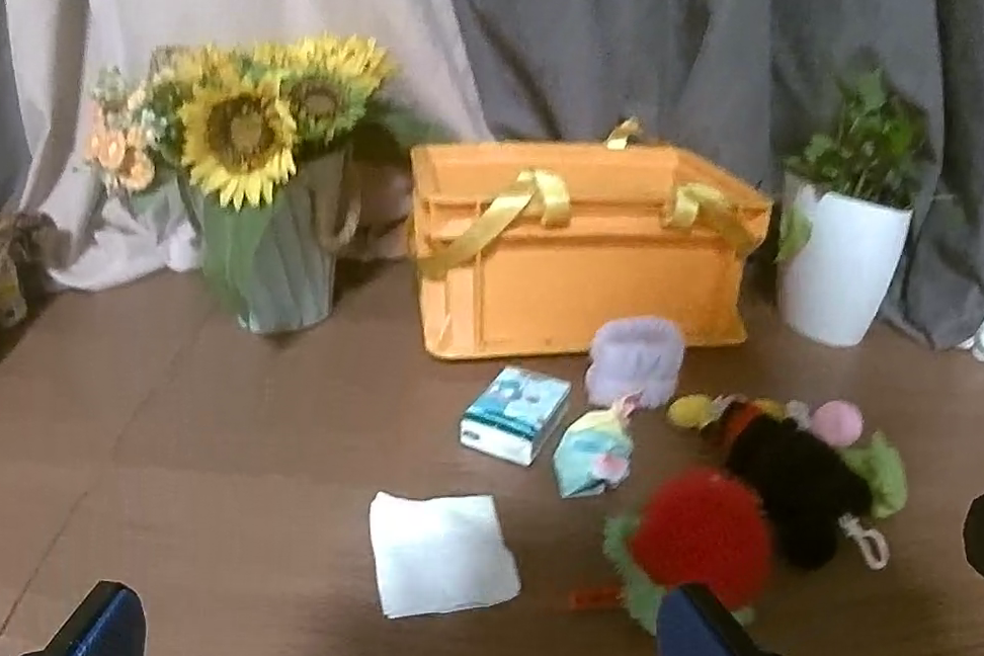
Going from the top of the image toward the bottom, which do you get to later: the grey vase or the pastel pouch?
the pastel pouch
In a horizontally flipped copy of this photo, which side would the pastel pouch be on compared with the grey vase, right or left?
left
If the pastel pouch started tipping sideways toward the grey vase, which side of the pastel pouch, left or right as the camera sees it, would need a brace?
left
